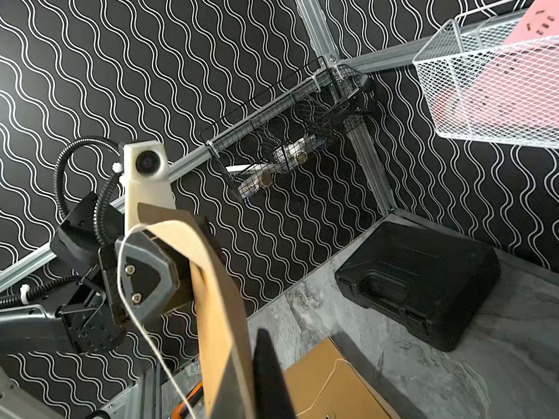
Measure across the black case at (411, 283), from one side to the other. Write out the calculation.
Physical span ≈ 18.9 cm
Edge pixels: (392, 318), (440, 233)
Apparent span = √((440 - 392)² + (318 - 233)²) = 98 px
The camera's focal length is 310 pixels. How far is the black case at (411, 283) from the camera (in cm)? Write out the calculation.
Distance from the camera = focal length · physical span / apparent span = 310 · 18.9 / 98 = 59.8 cm
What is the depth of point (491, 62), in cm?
33.3
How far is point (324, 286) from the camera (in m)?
0.751
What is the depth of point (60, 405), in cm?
73.2
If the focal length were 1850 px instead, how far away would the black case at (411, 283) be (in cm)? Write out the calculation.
Distance from the camera = focal length · physical span / apparent span = 1850 · 18.9 / 98 = 356.8 cm
